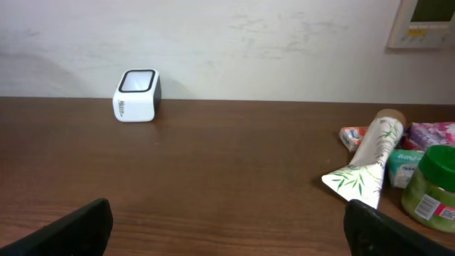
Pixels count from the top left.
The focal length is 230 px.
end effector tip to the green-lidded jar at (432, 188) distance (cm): 29.0
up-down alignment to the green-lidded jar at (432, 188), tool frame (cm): 10.0 down
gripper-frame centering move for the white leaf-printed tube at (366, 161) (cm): 21.2 right, 12.0 down
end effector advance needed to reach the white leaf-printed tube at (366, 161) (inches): 8.8
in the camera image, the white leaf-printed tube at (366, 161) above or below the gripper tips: above
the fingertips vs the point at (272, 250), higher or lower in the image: higher
